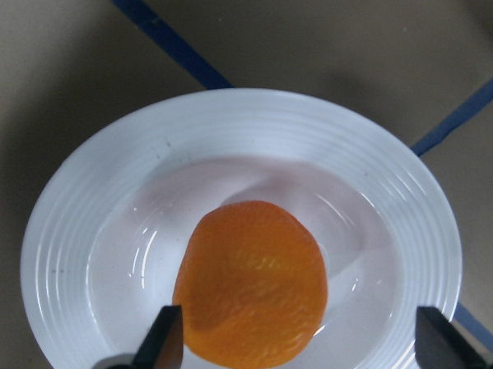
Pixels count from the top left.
my fingertips and the orange: how far apart in metres? Answer in a sentence. Answer: Right now, the orange is 0.028 m from the gripper tips.
Exercise: find the lateral displacement from the fingertips to the white round plate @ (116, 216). In metres, please. Answer in a sentence. Answer: The sideways correction needed to align the end effector with the white round plate is 0.084 m to the left.
Moving forward 0.01 m along where it's aimed, does the hand stay short of the white round plate? (Y/N) Answer: Y.
